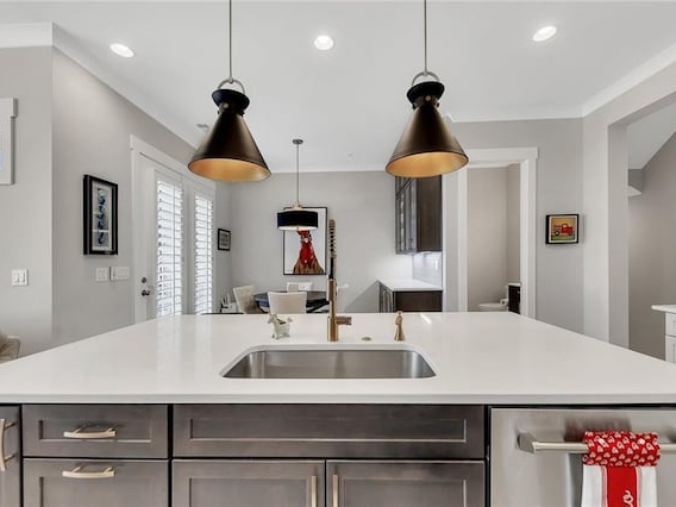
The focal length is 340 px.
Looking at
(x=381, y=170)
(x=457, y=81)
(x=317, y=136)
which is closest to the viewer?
(x=457, y=81)

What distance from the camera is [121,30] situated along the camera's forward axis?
218 centimetres

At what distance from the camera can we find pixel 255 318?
6.45 ft

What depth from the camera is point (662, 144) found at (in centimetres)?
380

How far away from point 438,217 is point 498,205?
2.36m

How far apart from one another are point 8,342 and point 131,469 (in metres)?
1.82

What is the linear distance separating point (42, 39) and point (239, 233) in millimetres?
3752

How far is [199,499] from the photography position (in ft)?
2.96

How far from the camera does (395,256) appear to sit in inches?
222

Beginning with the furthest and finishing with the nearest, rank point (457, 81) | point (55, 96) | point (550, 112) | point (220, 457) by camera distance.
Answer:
1. point (550, 112)
2. point (457, 81)
3. point (55, 96)
4. point (220, 457)

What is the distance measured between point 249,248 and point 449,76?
13.3 feet

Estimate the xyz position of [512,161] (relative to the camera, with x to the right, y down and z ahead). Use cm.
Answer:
(181, -96, 358)

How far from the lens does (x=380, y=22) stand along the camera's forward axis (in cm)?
216

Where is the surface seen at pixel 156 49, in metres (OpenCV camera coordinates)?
(-1.30, -1.46, 2.38)

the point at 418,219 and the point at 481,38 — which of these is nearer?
the point at 481,38

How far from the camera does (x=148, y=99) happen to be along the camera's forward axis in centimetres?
314

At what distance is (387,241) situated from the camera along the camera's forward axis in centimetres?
566

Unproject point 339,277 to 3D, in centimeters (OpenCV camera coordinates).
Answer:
(2, 41, 566)

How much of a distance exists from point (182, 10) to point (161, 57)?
0.61 metres

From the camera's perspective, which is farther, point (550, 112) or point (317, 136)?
point (317, 136)

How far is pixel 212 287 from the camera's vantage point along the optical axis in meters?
4.88

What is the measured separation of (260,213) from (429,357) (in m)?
4.93

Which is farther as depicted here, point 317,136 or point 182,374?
point 317,136
